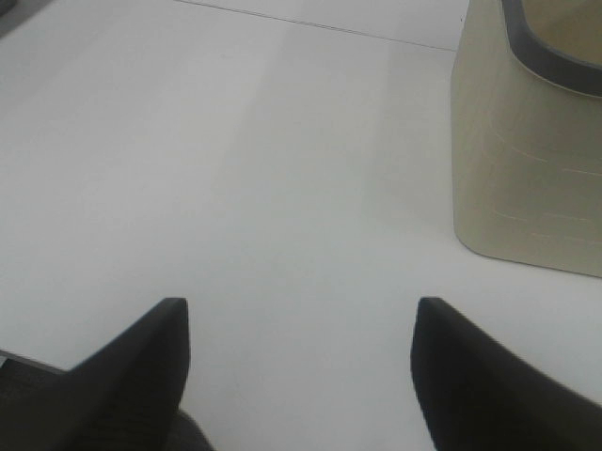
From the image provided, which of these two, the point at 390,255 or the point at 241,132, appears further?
the point at 241,132

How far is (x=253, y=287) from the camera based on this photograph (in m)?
0.41

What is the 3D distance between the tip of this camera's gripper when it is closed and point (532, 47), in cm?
25.5

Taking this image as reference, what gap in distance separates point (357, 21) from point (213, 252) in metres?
0.46

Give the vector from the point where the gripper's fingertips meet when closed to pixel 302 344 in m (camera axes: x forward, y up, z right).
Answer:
(0.253, -0.076, 0.001)

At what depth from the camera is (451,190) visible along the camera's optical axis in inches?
19.34

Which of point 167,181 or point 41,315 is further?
point 167,181

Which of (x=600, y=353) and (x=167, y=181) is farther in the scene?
(x=167, y=181)

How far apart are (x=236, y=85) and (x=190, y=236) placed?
0.24 meters

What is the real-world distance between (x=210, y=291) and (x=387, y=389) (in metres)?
0.16

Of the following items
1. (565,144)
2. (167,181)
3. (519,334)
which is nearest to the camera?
(565,144)

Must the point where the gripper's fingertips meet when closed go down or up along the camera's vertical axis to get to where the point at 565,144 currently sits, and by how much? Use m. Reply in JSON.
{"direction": "up", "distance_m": 0.075}

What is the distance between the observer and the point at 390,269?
1.392 ft

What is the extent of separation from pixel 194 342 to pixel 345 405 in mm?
125

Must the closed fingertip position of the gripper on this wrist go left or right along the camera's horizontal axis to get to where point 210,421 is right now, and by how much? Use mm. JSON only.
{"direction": "left", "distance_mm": 64}

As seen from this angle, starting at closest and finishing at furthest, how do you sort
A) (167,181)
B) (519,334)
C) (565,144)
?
1. (565,144)
2. (519,334)
3. (167,181)

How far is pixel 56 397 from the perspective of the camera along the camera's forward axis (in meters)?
0.07

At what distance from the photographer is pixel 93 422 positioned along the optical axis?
6.7cm

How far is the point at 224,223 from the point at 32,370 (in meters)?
0.19

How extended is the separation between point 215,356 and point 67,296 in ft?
0.45

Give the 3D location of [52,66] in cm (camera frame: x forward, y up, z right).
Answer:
(59.8, 18.0, -31.3)

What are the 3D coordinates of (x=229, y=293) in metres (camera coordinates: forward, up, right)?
(0.400, -0.072, -0.061)

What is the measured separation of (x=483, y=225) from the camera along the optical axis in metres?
0.41

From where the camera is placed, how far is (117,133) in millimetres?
523

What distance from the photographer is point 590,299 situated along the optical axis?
1.359ft

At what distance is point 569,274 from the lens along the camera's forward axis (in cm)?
42.9

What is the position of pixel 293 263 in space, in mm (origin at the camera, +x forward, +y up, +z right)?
(423, -49, -7)
